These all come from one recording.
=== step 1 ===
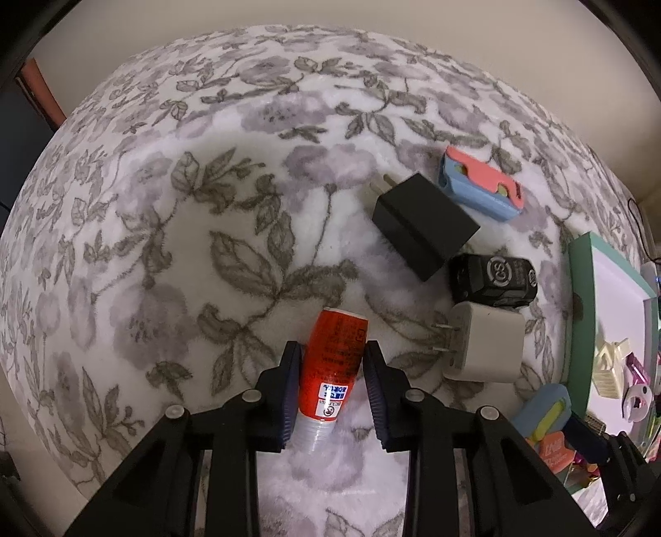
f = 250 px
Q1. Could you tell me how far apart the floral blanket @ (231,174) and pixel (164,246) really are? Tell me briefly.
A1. 7.0 centimetres or so.

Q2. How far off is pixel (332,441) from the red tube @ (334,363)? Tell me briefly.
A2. Approximately 5.4 centimetres.

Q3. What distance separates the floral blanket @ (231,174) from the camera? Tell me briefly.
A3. 16.0 centimetres.

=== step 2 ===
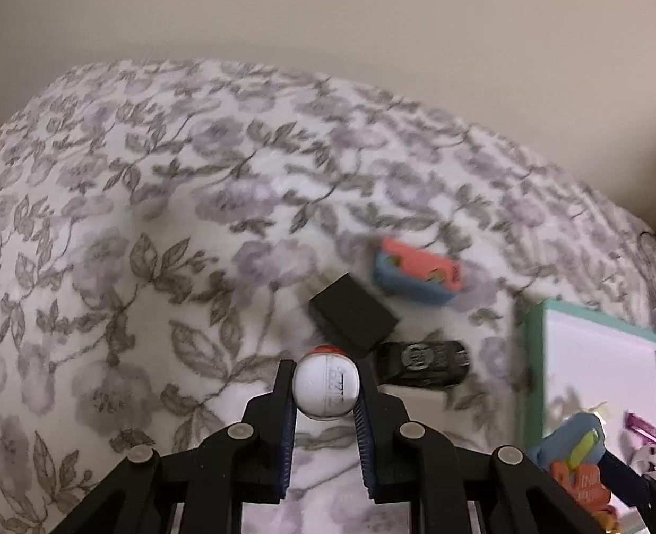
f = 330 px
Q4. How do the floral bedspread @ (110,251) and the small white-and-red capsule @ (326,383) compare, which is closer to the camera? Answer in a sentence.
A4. It's the small white-and-red capsule.

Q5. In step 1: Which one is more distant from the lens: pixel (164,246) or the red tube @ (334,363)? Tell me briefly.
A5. pixel (164,246)

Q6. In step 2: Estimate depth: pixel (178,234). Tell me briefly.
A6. Depth: 25.8 centimetres.

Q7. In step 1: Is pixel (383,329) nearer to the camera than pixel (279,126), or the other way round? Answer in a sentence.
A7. Pretty sure it's pixel (383,329).

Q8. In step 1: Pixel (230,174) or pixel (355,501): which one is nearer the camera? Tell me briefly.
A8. Pixel (355,501).

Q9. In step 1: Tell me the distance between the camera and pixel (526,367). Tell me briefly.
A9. Looks like 13.3 centimetres.

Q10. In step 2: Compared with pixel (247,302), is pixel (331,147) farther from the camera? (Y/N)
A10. Y

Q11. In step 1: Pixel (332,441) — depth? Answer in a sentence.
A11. Its depth is about 12.1 centimetres.

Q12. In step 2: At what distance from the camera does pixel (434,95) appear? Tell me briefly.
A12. Depth: 41.8 centimetres.

